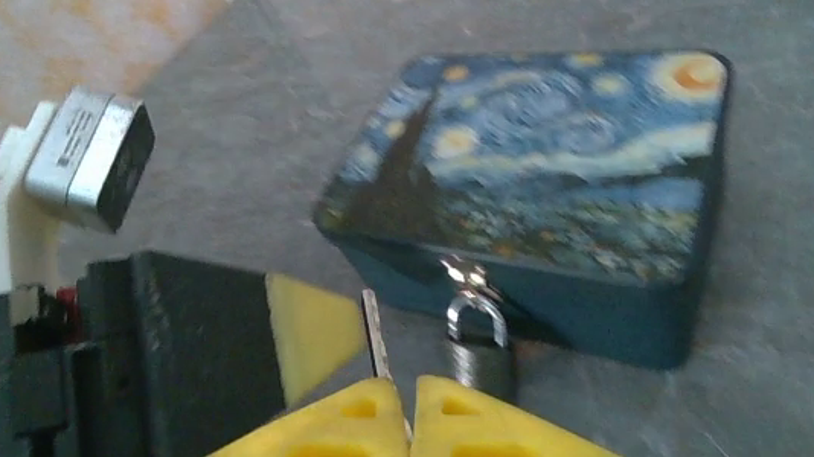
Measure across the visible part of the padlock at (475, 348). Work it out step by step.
Actual span ≈ 2.8 cm
Opposite edges: (449, 353), (507, 343)
Span in pixels = √((507 - 449)² + (353 - 343)²) = 59 px
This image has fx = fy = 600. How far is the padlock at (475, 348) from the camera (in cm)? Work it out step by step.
Distance from the camera = focal length × actual span / span in pixels = 600 × 2.8 / 59 = 28.5 cm
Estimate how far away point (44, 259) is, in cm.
18.7
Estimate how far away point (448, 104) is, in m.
0.31
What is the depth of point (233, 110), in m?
0.55
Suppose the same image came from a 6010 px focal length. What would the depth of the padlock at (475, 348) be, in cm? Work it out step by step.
Distance from the camera = focal length × actual span / span in pixels = 6010 × 2.8 / 59 = 285.2 cm
